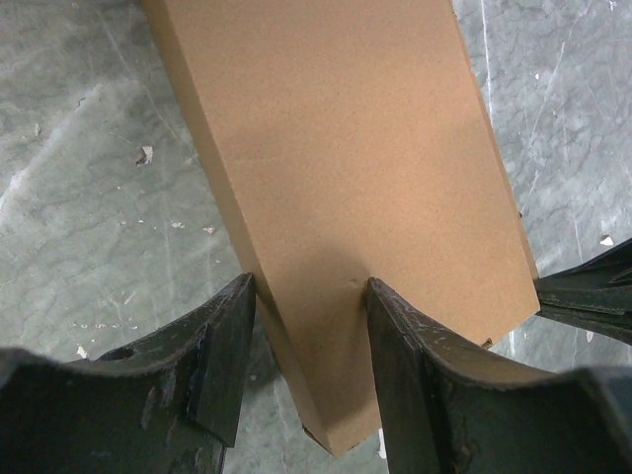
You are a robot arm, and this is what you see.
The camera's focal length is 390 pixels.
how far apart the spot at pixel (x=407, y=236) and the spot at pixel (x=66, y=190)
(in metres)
~0.130 metres
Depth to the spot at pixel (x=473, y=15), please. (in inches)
~9.3 inches
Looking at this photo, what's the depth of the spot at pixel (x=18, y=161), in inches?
~5.1 inches
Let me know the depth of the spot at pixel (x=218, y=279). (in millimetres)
~157 millimetres
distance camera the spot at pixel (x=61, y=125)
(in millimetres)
~136 millimetres
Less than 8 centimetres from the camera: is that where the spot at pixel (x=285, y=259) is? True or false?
false
